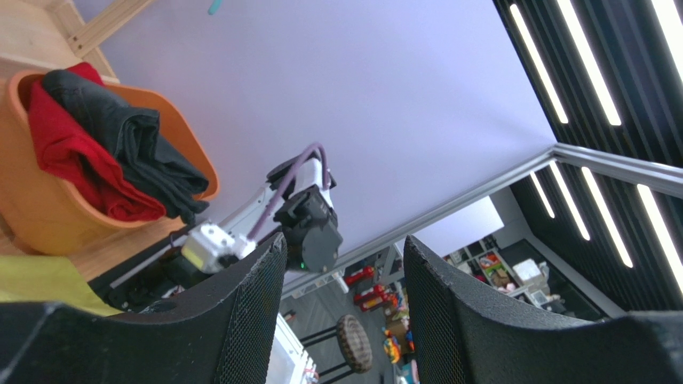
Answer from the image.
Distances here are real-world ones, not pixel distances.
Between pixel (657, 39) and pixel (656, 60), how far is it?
Close to 0.11m.

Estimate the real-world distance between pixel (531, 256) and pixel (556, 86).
About 2.70m.

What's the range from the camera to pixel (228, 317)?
0.08m or so.

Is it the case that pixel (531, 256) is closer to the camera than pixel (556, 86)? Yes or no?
No.

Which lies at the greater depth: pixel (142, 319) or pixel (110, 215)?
That would be pixel (110, 215).

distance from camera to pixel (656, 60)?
The depth is 1.91m.

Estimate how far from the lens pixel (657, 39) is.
That's 1.87m.

